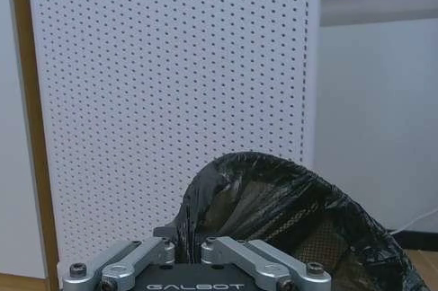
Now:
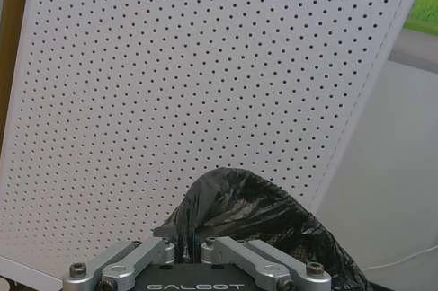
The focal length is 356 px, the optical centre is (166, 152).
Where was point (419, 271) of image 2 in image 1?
out of view
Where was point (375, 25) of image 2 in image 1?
[294, 8]
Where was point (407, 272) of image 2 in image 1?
out of view
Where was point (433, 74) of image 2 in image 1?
[408, 22]
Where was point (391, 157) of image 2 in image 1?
[399, 108]
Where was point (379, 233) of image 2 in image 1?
[417, 182]
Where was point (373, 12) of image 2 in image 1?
out of view
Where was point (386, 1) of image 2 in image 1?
out of view
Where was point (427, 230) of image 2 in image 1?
out of view
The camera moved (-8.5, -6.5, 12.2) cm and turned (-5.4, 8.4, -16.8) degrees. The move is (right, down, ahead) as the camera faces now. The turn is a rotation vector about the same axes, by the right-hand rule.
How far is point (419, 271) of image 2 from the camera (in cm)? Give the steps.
Match in image 1: out of view, so can't triangulate
Estimated depth ≈ 106.7 cm
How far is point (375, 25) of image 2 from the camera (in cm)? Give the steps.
Match in image 1: (294, 8)
Lens distortion: small
Corrected for the turn = (294, 8) rotated by (5.4, -8.4, 16.8) degrees = (282, 12)
Parallax in x = 282 - 375 = -93 px
Pixels from centre = 282 - 166 = 116 px
Depth = (focal length * move right - pixels from centre * move ahead) / parallax = (356 * (-8.5) - 116 * 12.2) / (-93) = (-3026 - 1415.2) / (-93) = -4441.2 / (-93) = 47.8 cm
